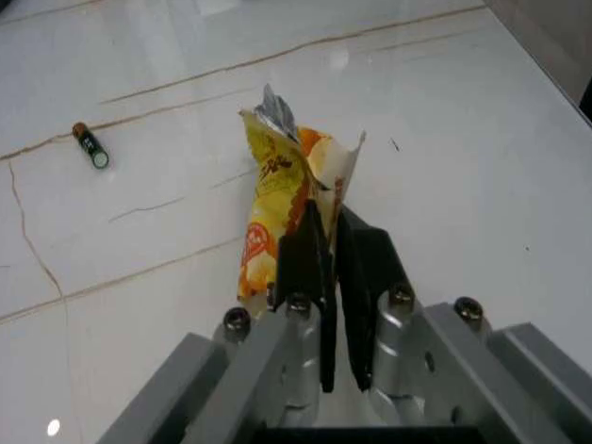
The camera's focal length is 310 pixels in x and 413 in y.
Input: What's the distance from my viewpoint to pixel column 66, row 56?
Output: It's roughly 11.9 in from the lens.
Input: Pixel column 493, row 212 is it farther from camera than pixel column 501, row 120? Answer yes or no.
Output: no
Input: From the viewpoint of this shot, is pixel column 75, row 255 under 4 in away? Answer yes or no.
Output: no
Input: Depth comparison between pixel column 434, row 143 and pixel column 468, row 287: which is farther?
Output: Pixel column 434, row 143.
Input: Find the depth of pixel column 138, row 315.
Output: I'd say 5.3 in.
Input: Could you work out the distance between pixel column 138, row 315 and pixel column 468, row 287?
Output: Looks like 5.6 in.
Input: Distance between pixel column 434, row 143 and pixel column 66, row 56 please
Output: Straight line: 13.7 in.
